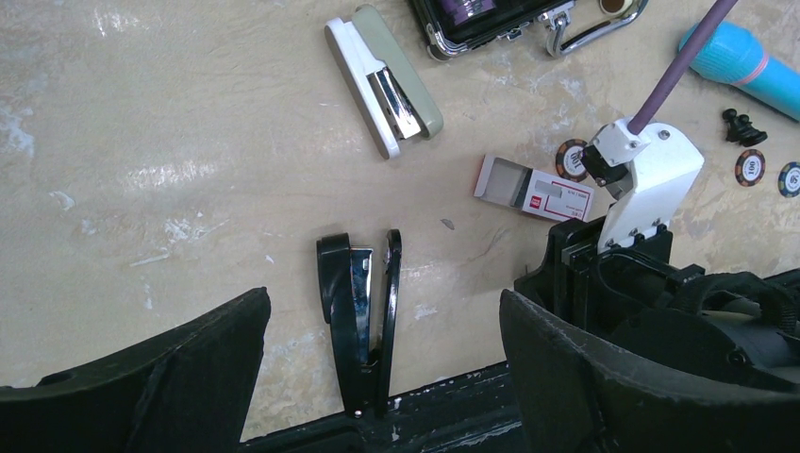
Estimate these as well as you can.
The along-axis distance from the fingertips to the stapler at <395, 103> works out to eighteen centimetres.
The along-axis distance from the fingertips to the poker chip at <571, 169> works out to twenty-one centimetres.
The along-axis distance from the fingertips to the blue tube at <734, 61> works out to twenty-seven centimetres.
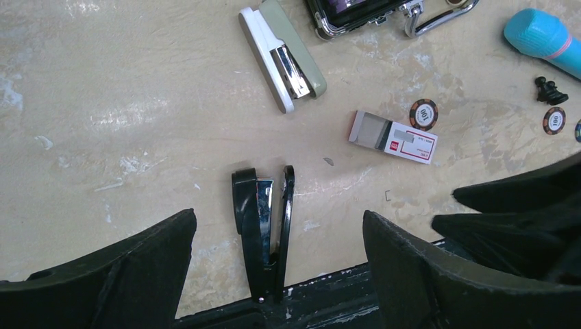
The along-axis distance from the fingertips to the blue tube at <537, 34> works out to twenty-six centimetres.
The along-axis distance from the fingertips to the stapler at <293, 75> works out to eighteen centimetres.
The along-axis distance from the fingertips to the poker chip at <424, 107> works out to twenty-one centimetres.
